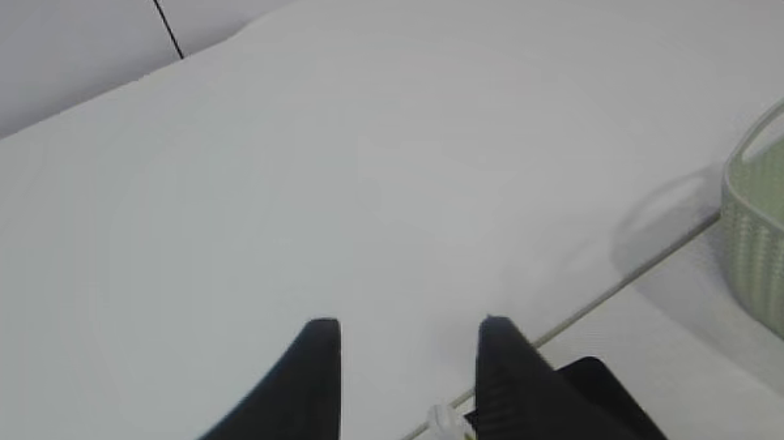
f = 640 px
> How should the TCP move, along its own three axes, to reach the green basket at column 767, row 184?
219 mm to the right, then 58 mm down, then 267 mm forward
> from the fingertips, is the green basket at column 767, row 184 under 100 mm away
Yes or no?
no
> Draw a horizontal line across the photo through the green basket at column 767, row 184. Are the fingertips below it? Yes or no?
yes
